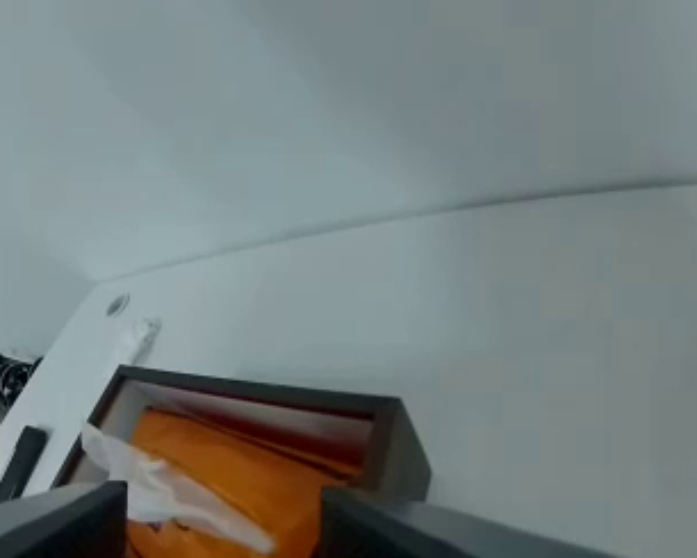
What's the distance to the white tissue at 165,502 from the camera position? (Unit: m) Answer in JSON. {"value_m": 0.137}
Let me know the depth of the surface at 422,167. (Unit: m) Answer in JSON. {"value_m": 0.351}
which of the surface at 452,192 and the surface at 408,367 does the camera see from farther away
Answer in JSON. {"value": "surface at 452,192"}
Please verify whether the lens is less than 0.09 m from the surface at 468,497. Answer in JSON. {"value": false}
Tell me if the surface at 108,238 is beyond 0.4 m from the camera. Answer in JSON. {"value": true}
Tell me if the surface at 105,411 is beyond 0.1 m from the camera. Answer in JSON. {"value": true}
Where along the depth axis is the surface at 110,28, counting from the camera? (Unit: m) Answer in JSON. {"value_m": 0.255}
